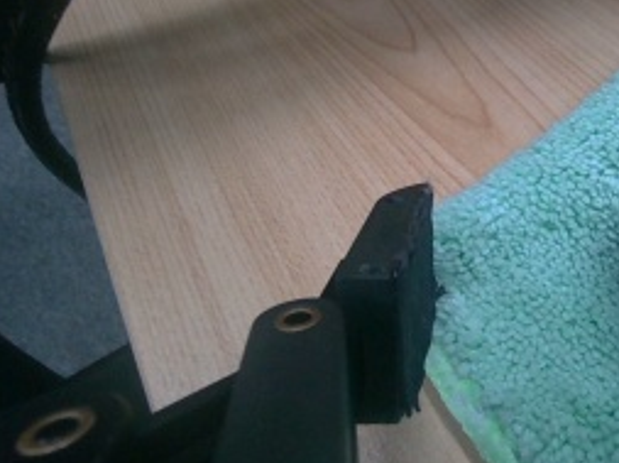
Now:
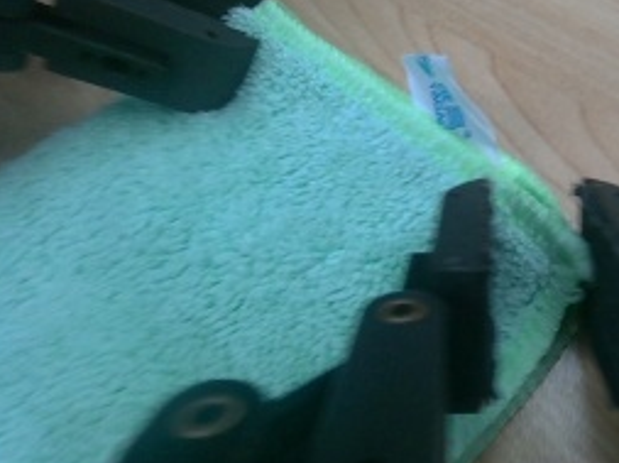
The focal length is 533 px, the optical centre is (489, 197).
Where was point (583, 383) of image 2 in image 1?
moved
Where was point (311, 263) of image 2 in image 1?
out of view
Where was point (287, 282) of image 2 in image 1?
out of view
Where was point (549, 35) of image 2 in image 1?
out of view
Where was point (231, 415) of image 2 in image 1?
on the gripper
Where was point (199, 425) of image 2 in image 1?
on the gripper
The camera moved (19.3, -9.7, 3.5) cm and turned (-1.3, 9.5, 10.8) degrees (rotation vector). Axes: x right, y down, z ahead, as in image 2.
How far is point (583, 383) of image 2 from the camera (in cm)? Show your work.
In image 1: it moved, so can't triangulate
Depth by eye ≈ 9.9 cm
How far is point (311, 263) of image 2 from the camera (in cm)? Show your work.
In image 1: out of view, so can't triangulate
Depth by eye ≈ 9.7 cm
